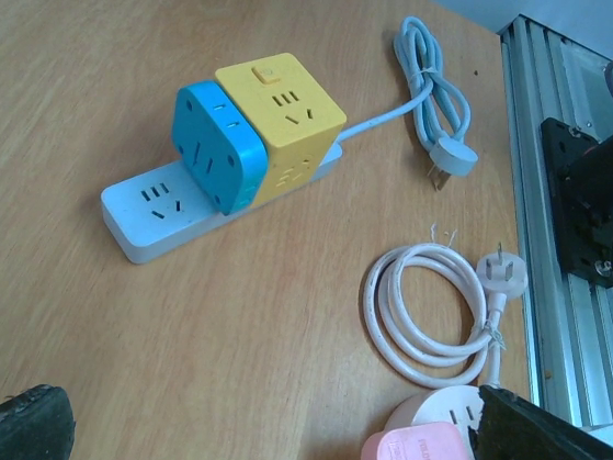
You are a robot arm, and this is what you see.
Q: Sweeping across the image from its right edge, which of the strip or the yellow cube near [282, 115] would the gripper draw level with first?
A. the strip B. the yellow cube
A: B
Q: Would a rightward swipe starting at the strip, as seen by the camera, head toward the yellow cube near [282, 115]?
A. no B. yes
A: B
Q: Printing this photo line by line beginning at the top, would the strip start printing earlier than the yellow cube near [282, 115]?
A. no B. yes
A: A
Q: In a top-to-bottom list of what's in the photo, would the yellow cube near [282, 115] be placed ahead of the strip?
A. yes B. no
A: A
